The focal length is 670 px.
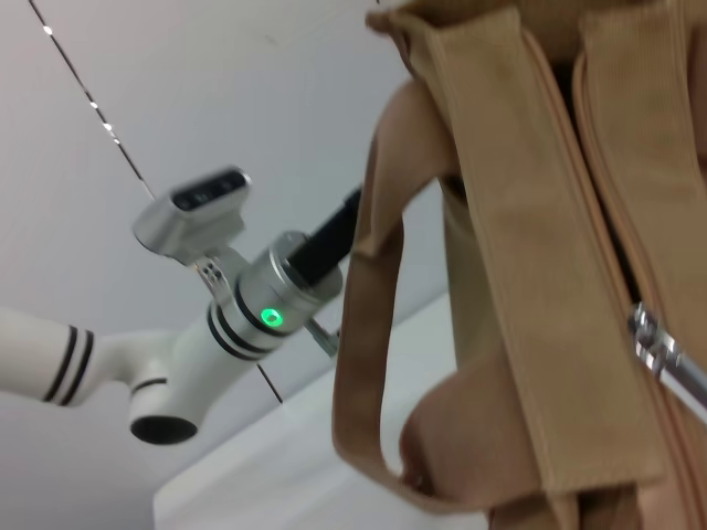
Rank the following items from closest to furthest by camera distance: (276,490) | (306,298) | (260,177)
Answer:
(306,298), (276,490), (260,177)

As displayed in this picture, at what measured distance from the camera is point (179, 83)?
0.846 metres

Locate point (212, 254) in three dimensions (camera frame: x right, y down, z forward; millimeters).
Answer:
(-94, -8, 426)

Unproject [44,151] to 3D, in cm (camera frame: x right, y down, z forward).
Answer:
(-36.8, -13.4, 78.8)

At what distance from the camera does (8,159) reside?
2.540 feet

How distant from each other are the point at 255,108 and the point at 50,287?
13.29 inches

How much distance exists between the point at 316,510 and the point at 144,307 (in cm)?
37.2

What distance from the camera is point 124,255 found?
0.826m

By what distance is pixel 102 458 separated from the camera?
825 millimetres

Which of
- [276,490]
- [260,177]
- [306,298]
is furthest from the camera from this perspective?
[260,177]

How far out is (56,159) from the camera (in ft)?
2.602

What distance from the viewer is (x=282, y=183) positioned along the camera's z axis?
901 mm

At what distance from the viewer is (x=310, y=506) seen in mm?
610

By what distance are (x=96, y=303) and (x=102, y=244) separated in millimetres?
71

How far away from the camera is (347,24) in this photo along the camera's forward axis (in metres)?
0.927

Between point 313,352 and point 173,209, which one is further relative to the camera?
point 313,352

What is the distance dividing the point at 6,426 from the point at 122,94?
41.5 centimetres

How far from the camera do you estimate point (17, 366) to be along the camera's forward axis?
17.60 inches

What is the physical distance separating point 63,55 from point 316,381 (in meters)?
0.510

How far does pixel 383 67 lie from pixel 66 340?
63.1 centimetres

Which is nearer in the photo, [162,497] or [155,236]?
[155,236]

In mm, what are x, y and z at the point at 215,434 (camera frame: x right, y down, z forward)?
(-189, 220, 879)
